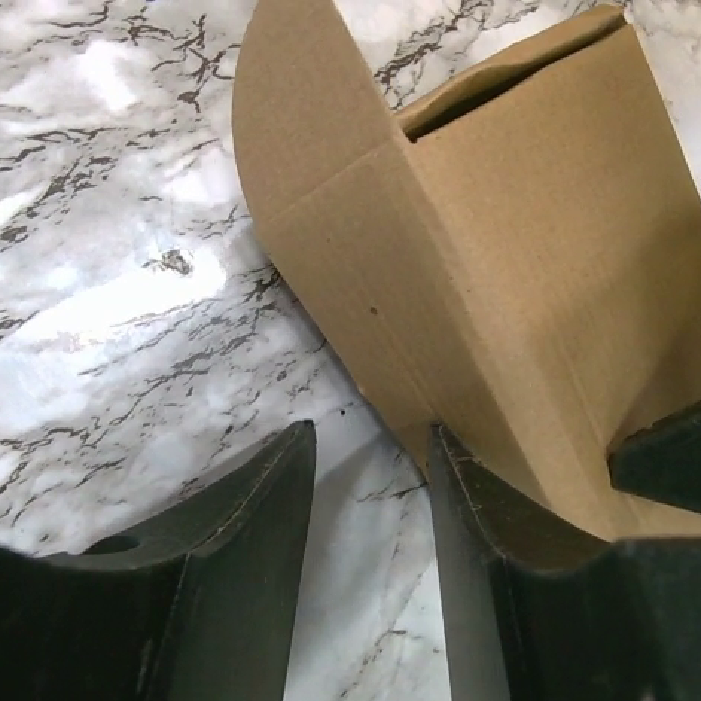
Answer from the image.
Input: How far away along the pointing direction is the cardboard at pixel (x=497, y=246) from the gripper fingertips? (Unit: millimetres) Answer in JSON.
Output: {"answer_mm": 19}
Input: Tell me whether the cardboard at pixel (x=497, y=246) is left or right of the end effector. Answer in JSON.
Output: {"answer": "right"}
